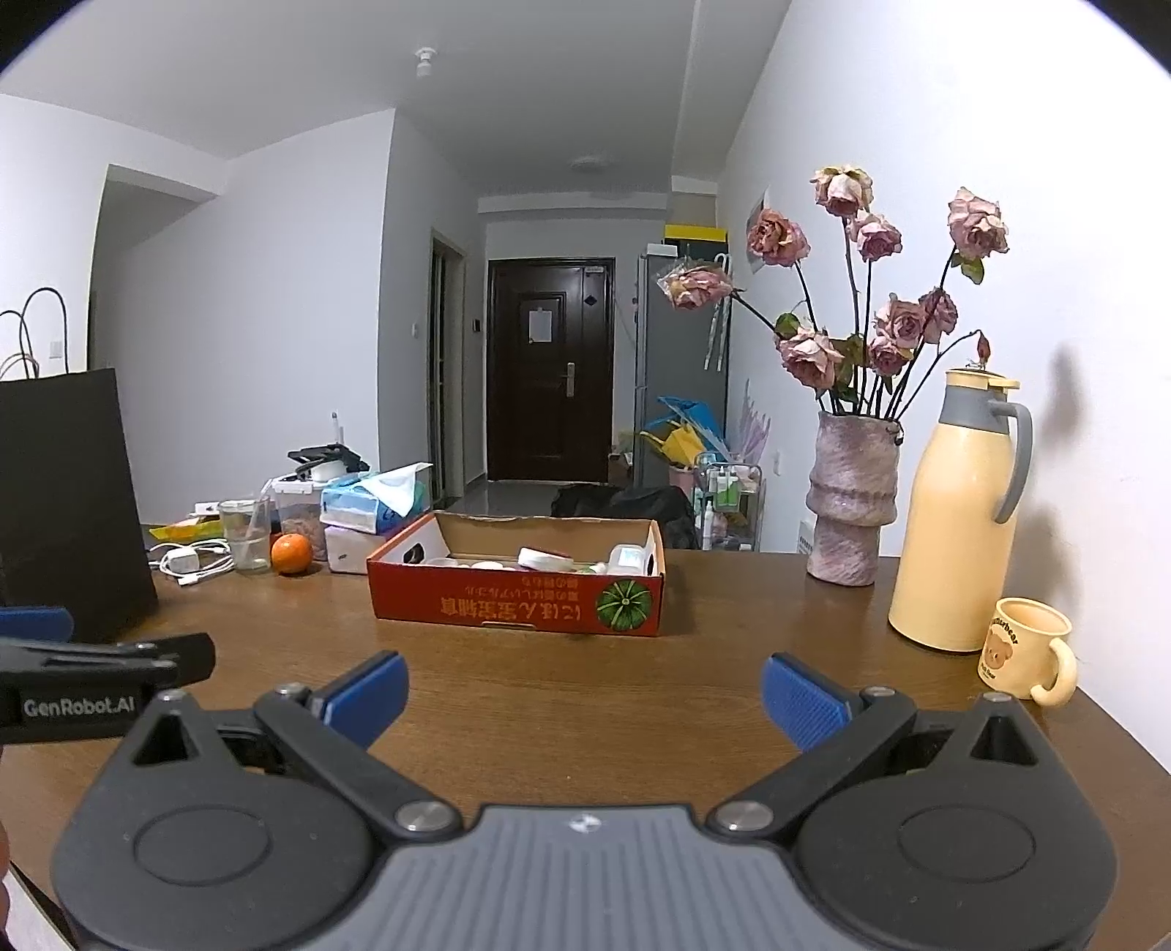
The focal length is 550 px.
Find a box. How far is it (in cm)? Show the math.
Location: (516, 585)
Edge pixels: (365, 568), (667, 579)
Span in pixels = √((667 - 365)² + (579 - 568)²) = 302 px
True span ≈ 33.4 cm
Depth = focal length × true span / span in pixels = 550 × 33.4 / 302 = 60.8 cm
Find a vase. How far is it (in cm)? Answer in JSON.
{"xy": [853, 498], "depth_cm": 68.1}
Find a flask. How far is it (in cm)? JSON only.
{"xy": [956, 512], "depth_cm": 48.8}
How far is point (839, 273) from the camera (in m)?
1.336
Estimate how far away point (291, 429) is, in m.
2.900
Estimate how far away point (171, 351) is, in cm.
280.1
